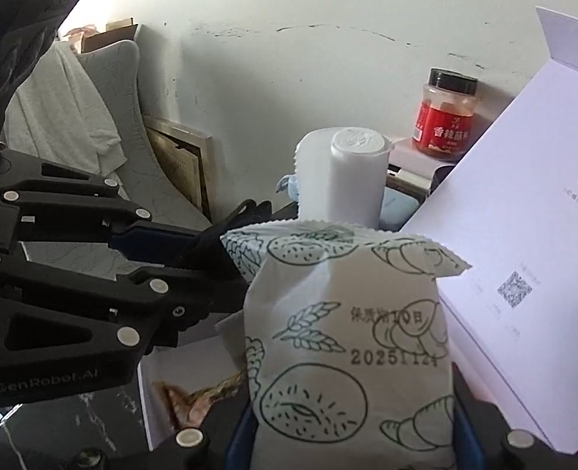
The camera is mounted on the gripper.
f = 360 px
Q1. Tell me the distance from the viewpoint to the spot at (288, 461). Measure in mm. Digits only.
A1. 78

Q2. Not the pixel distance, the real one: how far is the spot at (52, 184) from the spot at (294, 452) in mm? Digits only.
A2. 140

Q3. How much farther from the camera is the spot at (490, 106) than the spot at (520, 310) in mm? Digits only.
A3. 187

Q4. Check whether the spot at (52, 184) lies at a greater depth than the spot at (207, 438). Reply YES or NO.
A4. YES

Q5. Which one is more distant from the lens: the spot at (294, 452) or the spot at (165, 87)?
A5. spot at (165, 87)

